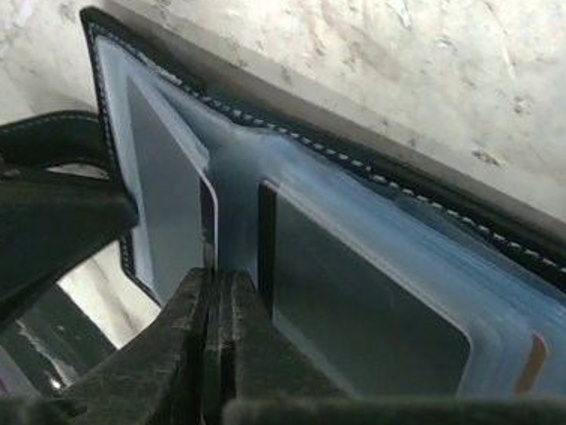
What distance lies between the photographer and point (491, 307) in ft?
0.368

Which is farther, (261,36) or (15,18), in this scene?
(15,18)

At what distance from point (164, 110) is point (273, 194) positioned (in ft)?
0.134

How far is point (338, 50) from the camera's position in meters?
0.130

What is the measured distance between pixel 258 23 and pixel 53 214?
3.51 inches

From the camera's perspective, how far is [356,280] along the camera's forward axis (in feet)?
0.422

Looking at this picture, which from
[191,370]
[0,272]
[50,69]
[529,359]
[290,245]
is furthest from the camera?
[50,69]

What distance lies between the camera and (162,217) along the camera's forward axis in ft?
0.608

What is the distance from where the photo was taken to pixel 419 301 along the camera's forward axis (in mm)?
118

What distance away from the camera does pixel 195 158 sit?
0.499 ft

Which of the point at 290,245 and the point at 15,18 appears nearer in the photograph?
the point at 290,245

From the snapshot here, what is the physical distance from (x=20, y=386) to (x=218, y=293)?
363mm

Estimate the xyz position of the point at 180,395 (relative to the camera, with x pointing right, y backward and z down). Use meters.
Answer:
(-0.013, -0.080, 0.023)

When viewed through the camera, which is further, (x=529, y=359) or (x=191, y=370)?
(x=529, y=359)

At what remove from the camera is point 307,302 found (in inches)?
5.62

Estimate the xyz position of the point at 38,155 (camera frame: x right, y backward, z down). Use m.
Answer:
(-0.079, -0.204, -0.018)

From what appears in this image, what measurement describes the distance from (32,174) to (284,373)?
135mm

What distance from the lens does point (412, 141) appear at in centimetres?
12.7

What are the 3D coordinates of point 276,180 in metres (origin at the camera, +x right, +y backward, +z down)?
(-0.001, -0.137, -0.007)

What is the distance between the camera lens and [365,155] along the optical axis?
131 mm

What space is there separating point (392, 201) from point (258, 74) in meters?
0.046

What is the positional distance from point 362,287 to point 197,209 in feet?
0.181

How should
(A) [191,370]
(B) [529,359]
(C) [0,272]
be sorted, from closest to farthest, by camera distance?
1. (A) [191,370]
2. (B) [529,359]
3. (C) [0,272]
